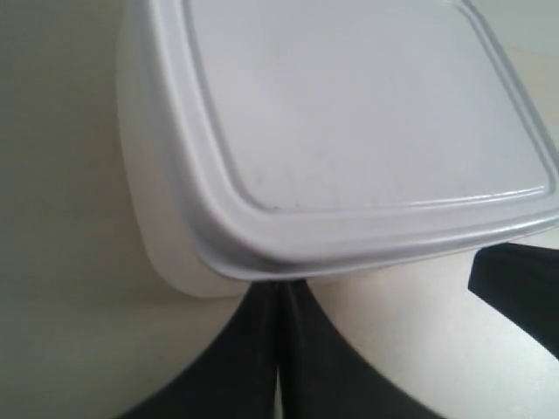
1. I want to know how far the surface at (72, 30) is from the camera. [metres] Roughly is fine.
0.18 metres
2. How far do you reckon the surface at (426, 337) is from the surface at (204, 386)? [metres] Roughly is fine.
0.17 metres
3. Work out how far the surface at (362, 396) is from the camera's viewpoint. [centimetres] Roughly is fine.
6 centimetres
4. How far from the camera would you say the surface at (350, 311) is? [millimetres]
196 millimetres
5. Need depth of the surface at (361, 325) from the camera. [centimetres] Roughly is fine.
20 centimetres
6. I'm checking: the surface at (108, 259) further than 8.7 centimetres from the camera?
yes
